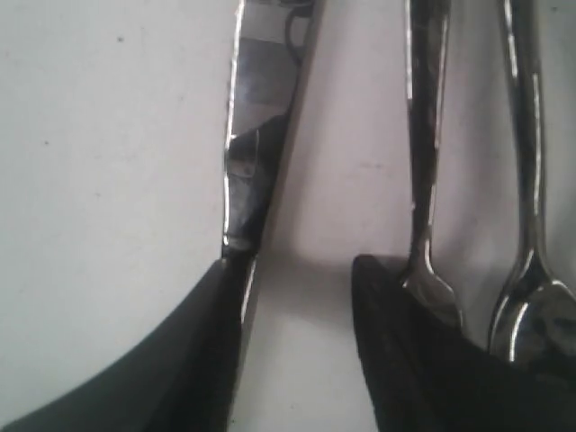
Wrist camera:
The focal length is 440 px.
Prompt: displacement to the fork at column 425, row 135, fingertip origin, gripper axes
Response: right 33mm, up 49mm, forward 2mm

